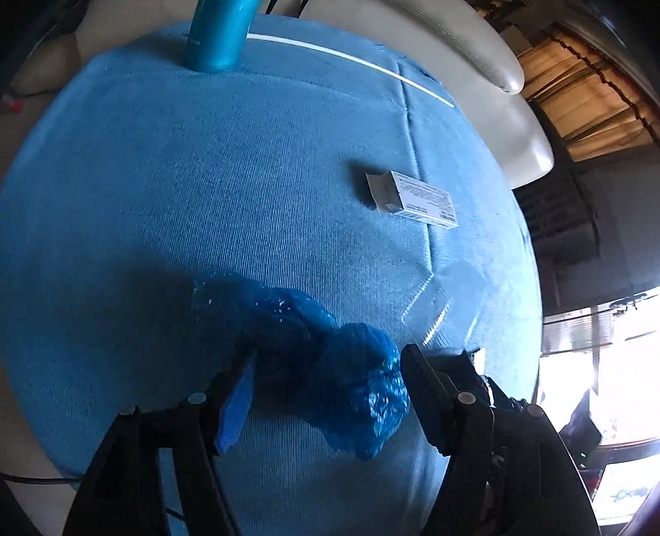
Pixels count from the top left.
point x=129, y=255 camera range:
11.5 cm.
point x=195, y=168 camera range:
14.6 cm.
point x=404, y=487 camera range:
16.8 cm.
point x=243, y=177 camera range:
16.3 cm.
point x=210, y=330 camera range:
13.2 cm.
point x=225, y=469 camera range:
11.3 cm.
